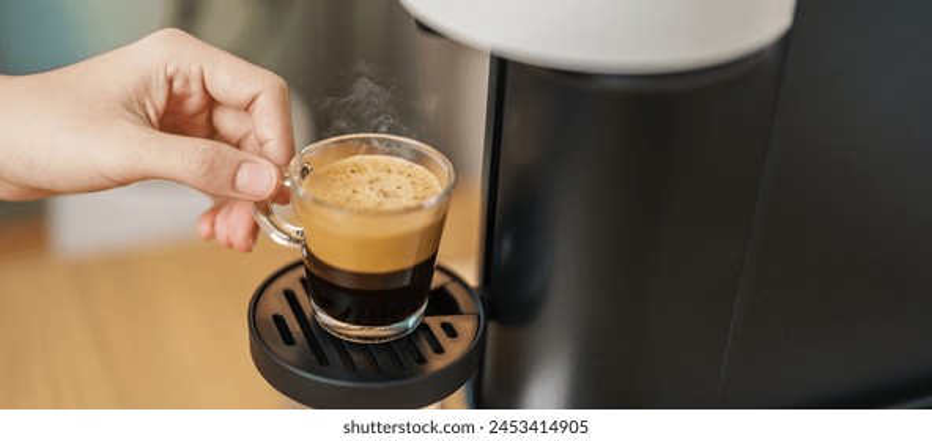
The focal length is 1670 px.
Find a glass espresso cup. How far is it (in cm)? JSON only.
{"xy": [366, 230], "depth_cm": 64.6}
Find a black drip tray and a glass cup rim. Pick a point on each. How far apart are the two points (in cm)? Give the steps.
Black drip tray: pixel (362, 363), depth ≈ 66.4 cm
Glass cup rim: pixel (389, 137), depth ≈ 69.1 cm
Offset in the image plane ≈ 9.1 cm
Depth offset = 69.1 - 66.4 = 2.7 cm
Straight-line distance = √(offset in the image plane² + depth offset²) = √(9.1² + 2.7²) = 9.5 cm
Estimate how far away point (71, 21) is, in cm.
95.1
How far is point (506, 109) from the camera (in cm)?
63.9
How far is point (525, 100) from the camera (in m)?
0.62
